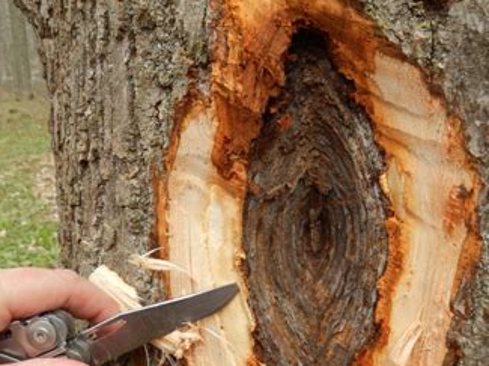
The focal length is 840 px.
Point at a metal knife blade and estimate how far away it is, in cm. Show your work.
Position in the image: (152, 323)
Opposite edges: (89, 347), (238, 289)
Size in pixels = sqrt((238 - 89)^2 + (347 - 289)^2) = 160 px
Physical size ≈ 7.2 cm
Distance from the camera = focal length * physical size / size in pixels = 840 * 7.2 / 160 = 37.8 cm
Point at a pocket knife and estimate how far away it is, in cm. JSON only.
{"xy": [100, 335], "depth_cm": 38.8}
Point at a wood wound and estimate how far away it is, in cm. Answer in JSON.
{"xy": [313, 226], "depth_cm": 38.9}
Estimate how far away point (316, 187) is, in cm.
38.0
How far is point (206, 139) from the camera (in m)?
0.364
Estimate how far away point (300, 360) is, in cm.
39.1
